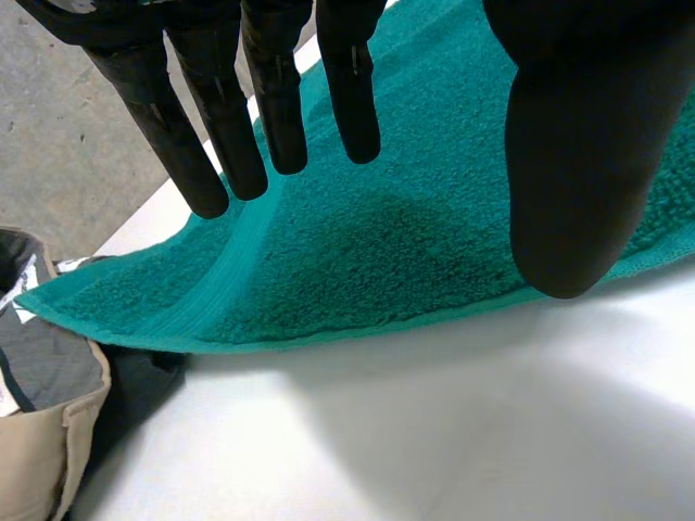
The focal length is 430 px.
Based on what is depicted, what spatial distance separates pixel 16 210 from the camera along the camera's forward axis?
18.74 inches

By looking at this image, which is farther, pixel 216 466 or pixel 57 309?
pixel 57 309

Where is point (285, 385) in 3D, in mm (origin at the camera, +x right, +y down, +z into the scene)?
(-26, 49, 173)

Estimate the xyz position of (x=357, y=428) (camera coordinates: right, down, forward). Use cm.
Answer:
(0.3, 5.5, 14.3)

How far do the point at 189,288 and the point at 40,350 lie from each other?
79mm

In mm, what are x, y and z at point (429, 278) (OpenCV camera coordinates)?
(32, 6, 169)

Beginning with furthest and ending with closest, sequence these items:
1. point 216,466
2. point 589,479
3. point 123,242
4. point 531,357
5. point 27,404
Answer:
1. point 123,242
2. point 27,404
3. point 216,466
4. point 531,357
5. point 589,479

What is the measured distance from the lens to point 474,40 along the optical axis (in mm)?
276

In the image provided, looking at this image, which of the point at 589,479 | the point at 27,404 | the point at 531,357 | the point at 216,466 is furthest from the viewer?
the point at 27,404

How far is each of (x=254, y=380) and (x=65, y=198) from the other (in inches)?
17.62

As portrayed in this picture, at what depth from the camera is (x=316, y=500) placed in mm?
133

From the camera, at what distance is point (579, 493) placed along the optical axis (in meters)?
0.100

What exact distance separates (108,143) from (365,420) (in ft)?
1.670

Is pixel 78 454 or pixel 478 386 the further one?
pixel 78 454

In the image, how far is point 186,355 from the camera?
0.224 metres

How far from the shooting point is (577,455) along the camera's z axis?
10.5 cm

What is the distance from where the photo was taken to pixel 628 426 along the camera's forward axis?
0.340 feet

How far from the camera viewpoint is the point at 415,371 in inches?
5.70

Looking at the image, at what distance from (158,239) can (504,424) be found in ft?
1.270

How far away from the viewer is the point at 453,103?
24.3 cm

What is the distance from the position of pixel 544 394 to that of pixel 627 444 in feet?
0.072
